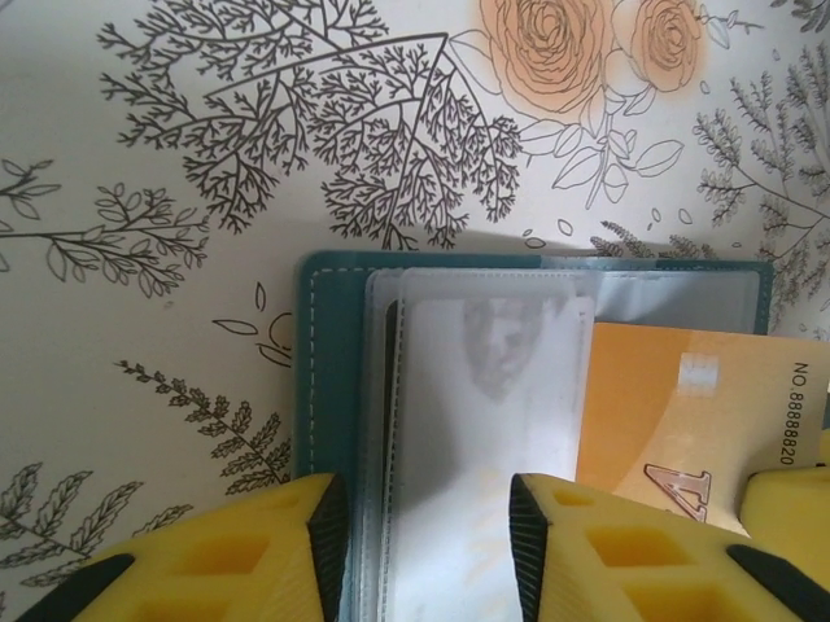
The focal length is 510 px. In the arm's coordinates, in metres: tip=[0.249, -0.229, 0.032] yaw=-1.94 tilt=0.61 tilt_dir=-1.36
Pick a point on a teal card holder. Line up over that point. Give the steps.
Teal card holder: pixel (331, 376)
Where the gripper would land: (407, 478)
Gap right in the image ≈ -0.013 m
Gap up in the image ≈ 0.022 m
Image right, in the arm's axes = (cos(yaw), sin(yaw)) = (cos(-1.94), sin(-1.94)) = (-0.361, -0.933)
Image up, in the arm's axes = (-sin(yaw), cos(yaw)) = (0.933, -0.361)
Move = gap right × image right + gap up × image up = -0.013 × (-0.361, -0.933) + 0.022 × (0.933, -0.361) = (0.025, 0.004) m
Target = tip + move = (0.249, -0.229) + (0.025, 0.004) = (0.274, -0.225) m
Length of the move = √(0.025² + 0.004²) = 0.025 m
Lined up before the move (within 0.02 m)? 0.025 ≥ 0.02, so no
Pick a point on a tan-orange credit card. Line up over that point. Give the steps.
Tan-orange credit card: pixel (675, 415)
Where the gripper would land: (407, 478)
Gap right in the image ≈ 0.066 m
Gap up in the image ≈ 0.005 m
Image right, in the arm's axes = (cos(yaw), sin(yaw)) = (cos(-1.94), sin(-1.94)) = (-0.361, -0.933)
Image up, in the arm's axes = (-sin(yaw), cos(yaw)) = (0.933, -0.361)
Move = gap right × image right + gap up × image up = 0.066 × (-0.361, -0.933) + 0.005 × (0.933, -0.361) = (-0.019, -0.063) m
Target = tip + move = (0.249, -0.229) + (-0.019, -0.063) = (0.230, -0.292) m
Length of the move = √((-0.019)² + (-0.063)²) = 0.066 m
Lined up before the move (within 0.02 m)? 0.066 ≥ 0.02, so no
